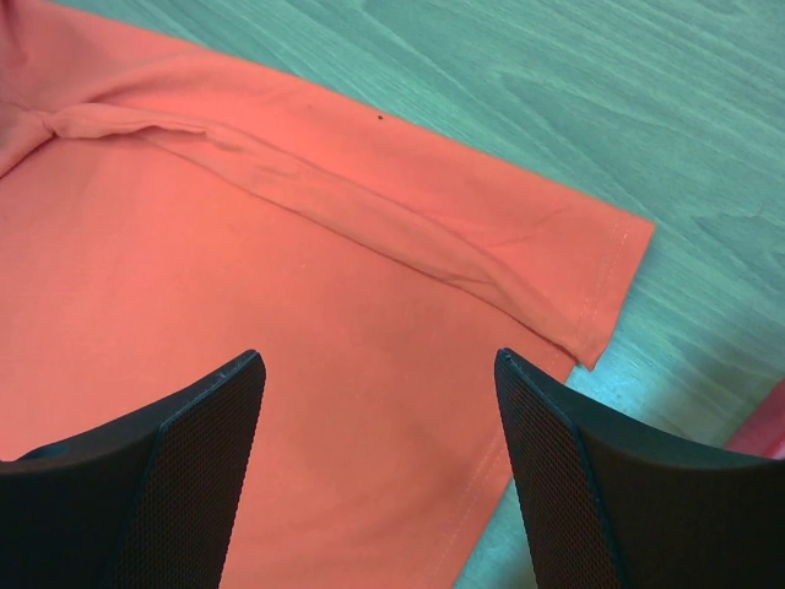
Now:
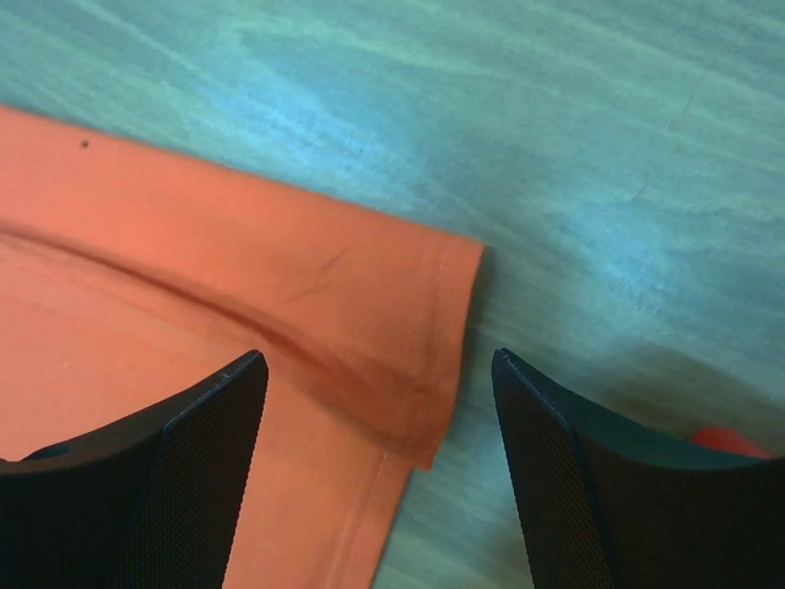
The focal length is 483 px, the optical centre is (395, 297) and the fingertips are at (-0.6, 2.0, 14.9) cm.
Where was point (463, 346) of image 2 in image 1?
[627, 291]
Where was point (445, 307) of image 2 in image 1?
[621, 262]
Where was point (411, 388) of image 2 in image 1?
[585, 313]
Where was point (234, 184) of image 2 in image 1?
[481, 160]
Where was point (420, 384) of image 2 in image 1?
[591, 311]
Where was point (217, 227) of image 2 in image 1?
[459, 186]
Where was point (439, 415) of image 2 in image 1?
[603, 332]
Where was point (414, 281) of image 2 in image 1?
[599, 243]
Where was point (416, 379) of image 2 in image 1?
[589, 308]
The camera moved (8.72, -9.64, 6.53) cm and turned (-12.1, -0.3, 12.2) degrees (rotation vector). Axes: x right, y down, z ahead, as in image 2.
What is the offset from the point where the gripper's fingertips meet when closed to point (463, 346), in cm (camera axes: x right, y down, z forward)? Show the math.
Match in image 1: (627, 291)
Lens distortion: small
With the camera's turn undone = (627, 291) rotated by (12.1, 0.3, -12.2) degrees = (621, 136)
Shift in y = 136 - 346 = -210 px
Pixels from centre = 136 - 297 = -161 px
Depth = (focal length × move down - pixels from centre × move ahead) / shift = (483 × (-9.64) - (-161) × 6.53) / (-210) = (-4656.12 - (-1051.33)) / (-210) = -3604.79 / (-210) = 17.2 cm
Right of the camera = (x - centre x) × depth / focal length = (463 - 395) × 17.2 / 483 = 2.4 cm
Down from the camera = (y - centre y) × depth / focal length = (346 - 297) × 17.2 / 483 = 1.7 cm
From the fingertips = (right, down, depth) - fingertips = (2.4, 1.7, 17.2) - (-0.6, 2.0, 14.9) = (3.0, -0.3, 2.3) cm
Would closing now pinch that exact spot? no
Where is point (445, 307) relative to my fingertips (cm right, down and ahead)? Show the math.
Match in image 1: (621, 262)
Lens distortion: small
With the camera's turn undone = (621, 262) rotated by (12.1, 0.3, -12.2) degrees = (611, 106)
Shift in y = 106 - 307 = -201 px
Pixels from centre = 106 - 297 = -191 px
Depth = (focal length × move down - pixels from centre × move ahead) / shift = (483 × (-9.64) - (-191) × 6.53) / (-201) = (-4656.12 - (-1247.23)) / (-201) = -3408.89 / (-201) = 17.0 cm
Right of the camera = (x - centre x) × depth / focal length = (445 - 395) × 17.0 / 483 = 1.8 cm
Down from the camera = (y - centre y) × depth / focal length = (307 - 297) × 17.0 / 483 = 0.4 cm
From the fingertips = (right, down, depth) - fingertips = (1.8, 0.4, 17.0) - (-0.6, 2.0, 14.9) = (2.4, -1.6, 2.1) cm
Would closing now pinch that exact spot? no
